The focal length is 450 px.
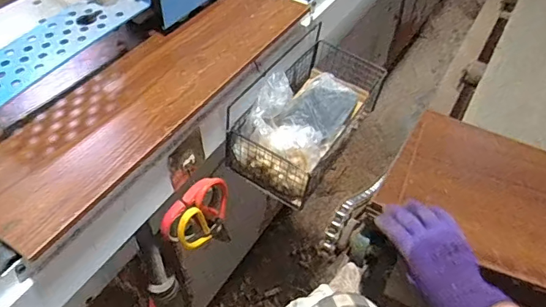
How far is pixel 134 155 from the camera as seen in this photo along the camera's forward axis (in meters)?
0.475

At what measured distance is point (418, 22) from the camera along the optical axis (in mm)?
2161

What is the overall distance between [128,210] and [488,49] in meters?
0.892

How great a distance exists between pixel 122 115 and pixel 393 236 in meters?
0.361

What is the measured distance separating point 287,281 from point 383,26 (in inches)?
36.70

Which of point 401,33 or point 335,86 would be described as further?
point 401,33

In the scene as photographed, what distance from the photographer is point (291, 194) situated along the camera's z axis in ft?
2.119

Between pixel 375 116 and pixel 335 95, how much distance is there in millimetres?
1248

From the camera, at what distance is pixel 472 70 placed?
1046 mm

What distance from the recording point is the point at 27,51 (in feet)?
1.659

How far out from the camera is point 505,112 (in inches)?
35.77

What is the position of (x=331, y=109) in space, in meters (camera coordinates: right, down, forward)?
(0.093, -0.071, 0.721)

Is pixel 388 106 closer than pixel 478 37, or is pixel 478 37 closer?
pixel 478 37

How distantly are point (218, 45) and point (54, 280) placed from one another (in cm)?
34.1

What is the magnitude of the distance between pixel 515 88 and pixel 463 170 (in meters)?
0.347

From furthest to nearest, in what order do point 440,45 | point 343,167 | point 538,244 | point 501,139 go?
1. point 440,45
2. point 343,167
3. point 501,139
4. point 538,244

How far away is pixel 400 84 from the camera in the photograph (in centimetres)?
216.7

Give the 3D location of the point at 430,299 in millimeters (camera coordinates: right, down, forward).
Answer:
(181, 169, 521)

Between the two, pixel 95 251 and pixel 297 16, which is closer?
pixel 95 251

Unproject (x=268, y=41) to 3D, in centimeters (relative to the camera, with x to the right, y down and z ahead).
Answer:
(-0.6, -15.1, 61.3)

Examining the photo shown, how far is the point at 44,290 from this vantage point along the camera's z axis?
0.445m

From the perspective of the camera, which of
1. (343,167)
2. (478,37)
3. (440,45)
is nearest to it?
(478,37)

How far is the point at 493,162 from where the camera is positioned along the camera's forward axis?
2.290ft
